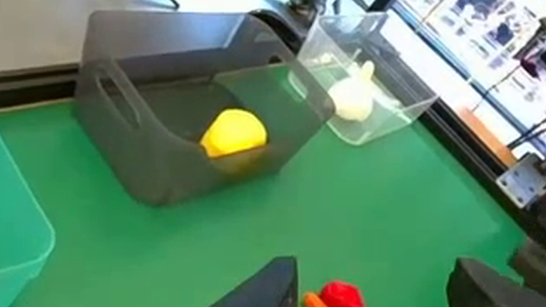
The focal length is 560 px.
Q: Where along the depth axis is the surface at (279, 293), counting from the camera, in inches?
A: 3.4 inches.
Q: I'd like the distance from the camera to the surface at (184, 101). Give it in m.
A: 0.547 metres.
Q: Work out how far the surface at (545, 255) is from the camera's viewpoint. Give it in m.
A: 0.401 metres.
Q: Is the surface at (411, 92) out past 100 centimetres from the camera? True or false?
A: False.
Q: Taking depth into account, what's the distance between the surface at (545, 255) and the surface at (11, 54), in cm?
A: 162.2 centimetres.
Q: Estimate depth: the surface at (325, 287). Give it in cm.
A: 44.7 centimetres.
